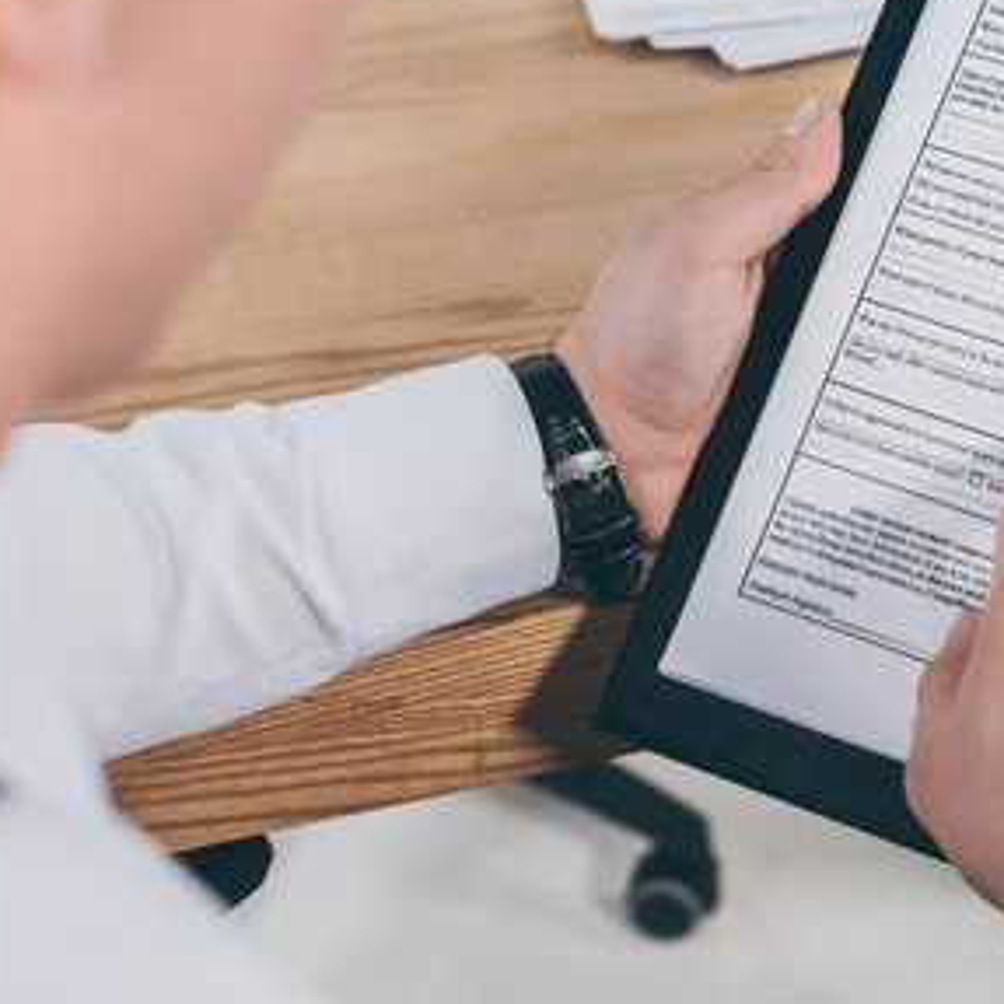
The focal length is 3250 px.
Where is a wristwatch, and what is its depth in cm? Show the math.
Pixel: (582, 484)
Opposite edges: (540, 355), (620, 599)
Apparent span = √((620 - 540)² + (599 - 355)²) = 257 px
True span ≈ 8.0 cm
Distance from the camera = focal length · true span / apparent span = 3250 · 8.0 / 257 = 101.2 cm
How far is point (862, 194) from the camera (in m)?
0.984
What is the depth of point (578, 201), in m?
1.120
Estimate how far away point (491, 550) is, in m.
1.013
